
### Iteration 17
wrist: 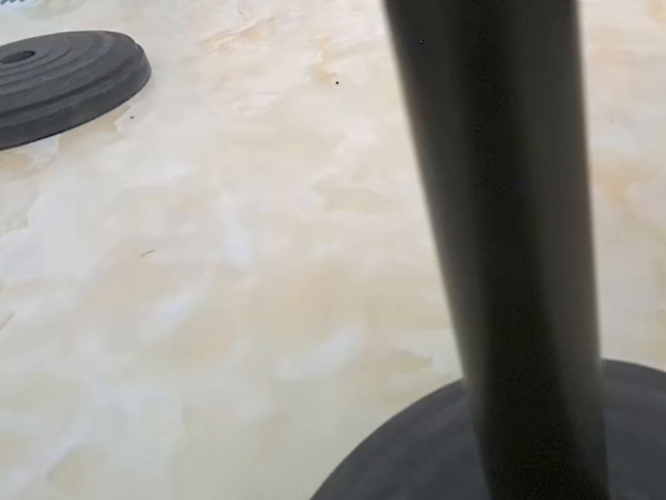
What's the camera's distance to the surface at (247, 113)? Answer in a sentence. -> The z-distance from the camera to the surface at (247, 113) is 340mm.
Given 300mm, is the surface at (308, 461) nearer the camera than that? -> yes
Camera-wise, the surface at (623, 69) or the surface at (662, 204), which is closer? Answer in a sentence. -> In this photo, of the surface at (623, 69) and the surface at (662, 204), the one closer to the camera is the surface at (662, 204).
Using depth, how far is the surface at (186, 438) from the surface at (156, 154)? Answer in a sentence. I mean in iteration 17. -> In the real scene, the surface at (186, 438) and the surface at (156, 154) are separated by 163mm, point to point.

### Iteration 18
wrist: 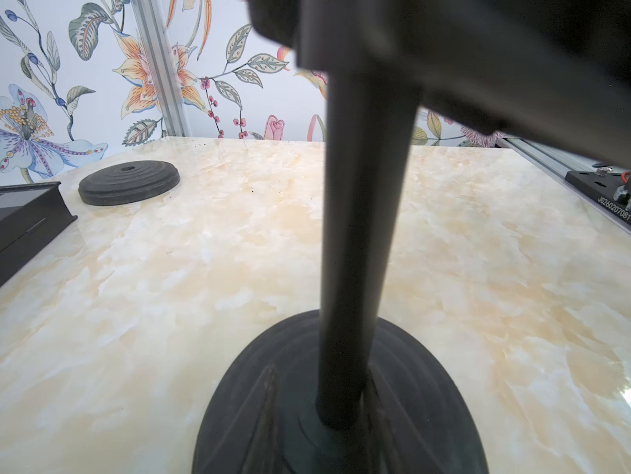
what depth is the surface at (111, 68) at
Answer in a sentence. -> In this image, the depth of the surface at (111, 68) is roughly 508mm.
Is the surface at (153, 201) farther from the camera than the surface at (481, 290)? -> yes
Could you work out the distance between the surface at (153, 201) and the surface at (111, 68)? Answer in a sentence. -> The straight-line distance between the surface at (153, 201) and the surface at (111, 68) is 375mm.
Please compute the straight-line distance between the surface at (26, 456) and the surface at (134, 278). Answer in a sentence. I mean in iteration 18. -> distance from the surface at (26, 456) to the surface at (134, 278) is roughly 109mm
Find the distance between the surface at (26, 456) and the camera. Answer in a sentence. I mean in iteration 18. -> The surface at (26, 456) is at a depth of 117mm.

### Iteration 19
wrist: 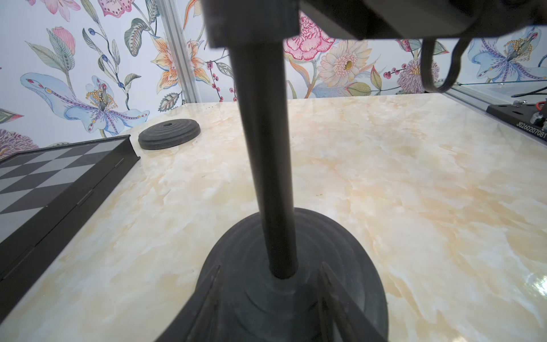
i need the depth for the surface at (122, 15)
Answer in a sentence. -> By my estimate, the surface at (122, 15) is 470mm from the camera.
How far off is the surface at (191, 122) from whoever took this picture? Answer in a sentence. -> Relative to the camera, the surface at (191, 122) sits at a depth of 387mm.
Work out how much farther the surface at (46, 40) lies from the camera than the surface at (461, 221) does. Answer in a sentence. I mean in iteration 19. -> With the surface at (461, 221) set to zero depth, the surface at (46, 40) sits at 191mm.

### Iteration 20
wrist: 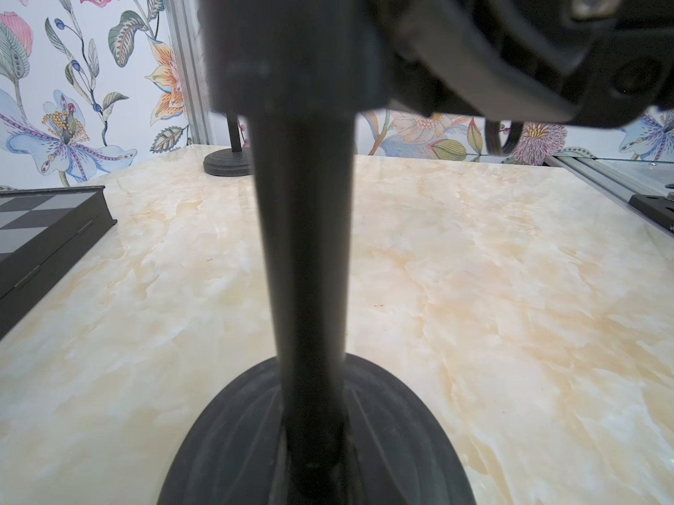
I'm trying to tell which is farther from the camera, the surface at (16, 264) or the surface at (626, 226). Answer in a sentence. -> Comparing how far the surface at (16, 264) and the surface at (626, 226) are from the camera, the farther is the surface at (626, 226).
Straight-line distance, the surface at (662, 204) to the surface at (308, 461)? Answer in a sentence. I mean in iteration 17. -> In the real scene, the surface at (662, 204) and the surface at (308, 461) are separated by 133mm, point to point.
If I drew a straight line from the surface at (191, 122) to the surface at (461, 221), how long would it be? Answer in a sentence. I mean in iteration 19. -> The distance separating the surface at (191, 122) and the surface at (461, 221) is roughly 410mm.
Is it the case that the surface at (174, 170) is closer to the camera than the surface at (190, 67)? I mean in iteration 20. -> yes
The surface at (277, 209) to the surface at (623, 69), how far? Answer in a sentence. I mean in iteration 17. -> From the surface at (277, 209) to the surface at (623, 69) it is 169mm.
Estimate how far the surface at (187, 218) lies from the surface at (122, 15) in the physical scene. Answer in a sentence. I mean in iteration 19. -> The surface at (122, 15) and the surface at (187, 218) sit about 562mm from each other.
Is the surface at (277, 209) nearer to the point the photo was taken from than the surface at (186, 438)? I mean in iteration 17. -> no
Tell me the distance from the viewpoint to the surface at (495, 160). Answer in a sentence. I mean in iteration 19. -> The z-distance from the camera to the surface at (495, 160) is 215mm.
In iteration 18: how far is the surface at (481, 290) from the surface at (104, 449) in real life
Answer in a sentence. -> As the crow flies, the surface at (104, 449) to the surface at (481, 290) is 224mm.
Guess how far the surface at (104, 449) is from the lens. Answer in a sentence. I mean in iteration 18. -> From where the picture was taken, the surface at (104, 449) is about 117mm away.
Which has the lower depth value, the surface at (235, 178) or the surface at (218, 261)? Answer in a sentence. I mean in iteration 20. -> Of the surface at (235, 178) and the surface at (218, 261), the camera is closer to the surface at (218, 261).
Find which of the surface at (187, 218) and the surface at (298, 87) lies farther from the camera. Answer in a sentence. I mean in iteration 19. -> As for the surface at (187, 218) and the surface at (298, 87), the farther away is the surface at (298, 87).
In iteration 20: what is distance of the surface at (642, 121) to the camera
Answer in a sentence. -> Looking through the camera, the surface at (642, 121) is about 501mm away.
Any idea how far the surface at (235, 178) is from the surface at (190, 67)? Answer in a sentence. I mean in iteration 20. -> The distance of the surface at (235, 178) from the surface at (190, 67) is about 362mm.
